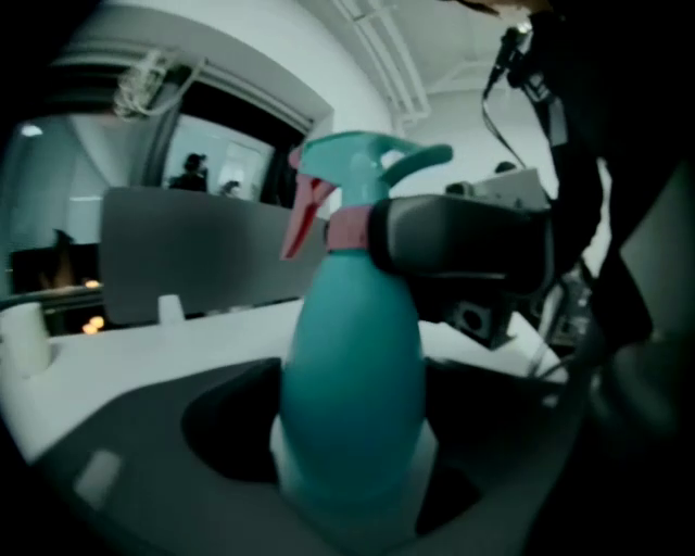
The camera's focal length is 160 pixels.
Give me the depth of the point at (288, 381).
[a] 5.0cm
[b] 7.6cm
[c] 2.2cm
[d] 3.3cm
[b]
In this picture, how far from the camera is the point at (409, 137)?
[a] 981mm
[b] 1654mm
[b]
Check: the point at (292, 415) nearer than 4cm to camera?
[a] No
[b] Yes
[a]
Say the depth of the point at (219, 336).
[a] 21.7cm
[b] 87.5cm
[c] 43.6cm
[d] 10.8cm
[a]
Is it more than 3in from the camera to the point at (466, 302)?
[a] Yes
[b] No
[a]
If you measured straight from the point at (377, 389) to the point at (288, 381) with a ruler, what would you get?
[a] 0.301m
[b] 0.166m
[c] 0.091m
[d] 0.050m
[d]
